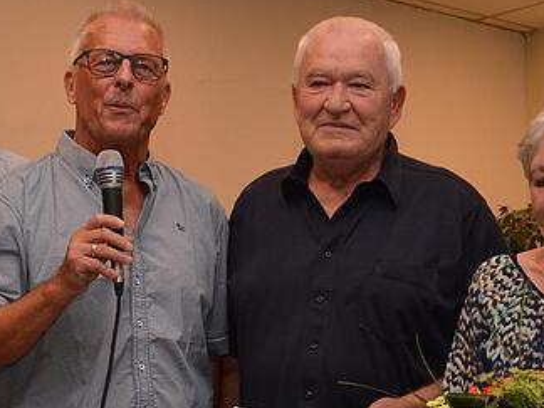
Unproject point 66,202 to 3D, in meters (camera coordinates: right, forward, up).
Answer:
(-0.38, 2.39, 0.00)

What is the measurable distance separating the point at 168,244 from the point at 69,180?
0.22m

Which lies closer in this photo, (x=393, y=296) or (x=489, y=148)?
(x=393, y=296)

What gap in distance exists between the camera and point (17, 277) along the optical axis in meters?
2.33

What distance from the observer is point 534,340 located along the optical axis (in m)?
2.12

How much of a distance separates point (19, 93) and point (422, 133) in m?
2.22

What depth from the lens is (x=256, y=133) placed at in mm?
5914

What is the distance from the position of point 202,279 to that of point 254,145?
3474 millimetres

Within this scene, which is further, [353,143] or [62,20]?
[62,20]

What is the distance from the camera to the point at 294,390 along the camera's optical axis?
234 cm

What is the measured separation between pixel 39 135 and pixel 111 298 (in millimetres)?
3009

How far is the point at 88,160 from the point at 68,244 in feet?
0.63

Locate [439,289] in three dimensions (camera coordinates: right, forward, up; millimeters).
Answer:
(312, 2367, -160)

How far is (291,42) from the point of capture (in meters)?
6.08

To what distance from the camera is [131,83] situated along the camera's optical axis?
7.94 ft

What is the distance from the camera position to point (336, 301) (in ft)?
7.71

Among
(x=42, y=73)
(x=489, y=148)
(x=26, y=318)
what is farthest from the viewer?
(x=489, y=148)

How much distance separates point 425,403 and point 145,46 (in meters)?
0.85

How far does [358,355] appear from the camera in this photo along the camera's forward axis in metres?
2.32

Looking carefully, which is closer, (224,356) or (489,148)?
(224,356)

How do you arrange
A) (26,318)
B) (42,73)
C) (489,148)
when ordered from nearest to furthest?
(26,318), (42,73), (489,148)

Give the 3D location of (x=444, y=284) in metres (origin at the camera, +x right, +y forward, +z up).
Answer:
(0.32, 2.38, -0.15)

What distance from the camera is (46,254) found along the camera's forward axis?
92.3 inches
